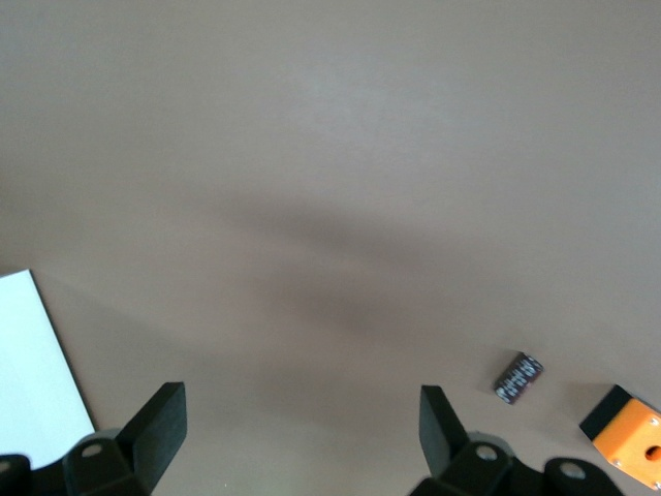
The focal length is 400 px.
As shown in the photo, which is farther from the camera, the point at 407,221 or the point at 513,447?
the point at 513,447

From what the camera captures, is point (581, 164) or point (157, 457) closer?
point (157, 457)

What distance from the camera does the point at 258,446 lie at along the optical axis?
1.828ft

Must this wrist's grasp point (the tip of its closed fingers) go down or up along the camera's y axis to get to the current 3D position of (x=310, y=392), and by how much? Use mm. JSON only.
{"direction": "down", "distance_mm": 131}

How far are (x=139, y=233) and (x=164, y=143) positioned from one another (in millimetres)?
116

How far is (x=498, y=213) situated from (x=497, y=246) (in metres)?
0.040

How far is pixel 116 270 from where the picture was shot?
1.665ft

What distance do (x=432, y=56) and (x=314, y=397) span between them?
17.40 inches

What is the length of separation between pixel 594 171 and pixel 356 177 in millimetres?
271

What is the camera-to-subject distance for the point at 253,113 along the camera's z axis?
17.94 inches

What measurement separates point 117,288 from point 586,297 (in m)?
0.590

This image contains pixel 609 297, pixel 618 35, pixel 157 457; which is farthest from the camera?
pixel 609 297

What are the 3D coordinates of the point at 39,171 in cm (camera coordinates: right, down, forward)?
(-35.8, -9.6, 48.3)

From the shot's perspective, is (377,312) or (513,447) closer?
(377,312)

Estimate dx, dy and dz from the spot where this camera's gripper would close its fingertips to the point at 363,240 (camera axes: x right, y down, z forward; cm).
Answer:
(4.7, -7.1, 32.0)

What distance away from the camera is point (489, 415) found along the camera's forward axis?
52.9 cm

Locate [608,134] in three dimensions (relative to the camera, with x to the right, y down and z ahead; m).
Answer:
(0.309, -0.128, 0.443)

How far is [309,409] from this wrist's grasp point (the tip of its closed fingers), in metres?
0.408

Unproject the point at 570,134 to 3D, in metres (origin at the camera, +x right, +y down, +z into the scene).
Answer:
(0.267, -0.129, 0.445)

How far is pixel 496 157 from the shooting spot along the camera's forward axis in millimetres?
454

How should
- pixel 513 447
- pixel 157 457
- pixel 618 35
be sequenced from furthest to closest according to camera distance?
pixel 513 447
pixel 618 35
pixel 157 457

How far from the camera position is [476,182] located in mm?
461

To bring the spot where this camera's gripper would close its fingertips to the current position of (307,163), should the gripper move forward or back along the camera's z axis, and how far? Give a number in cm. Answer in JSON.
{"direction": "forward", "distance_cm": 30.2}

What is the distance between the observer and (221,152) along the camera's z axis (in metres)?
0.467

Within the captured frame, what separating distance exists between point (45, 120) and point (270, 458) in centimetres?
52.2

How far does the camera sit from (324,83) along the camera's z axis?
445 mm

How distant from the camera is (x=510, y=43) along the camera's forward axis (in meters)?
0.427
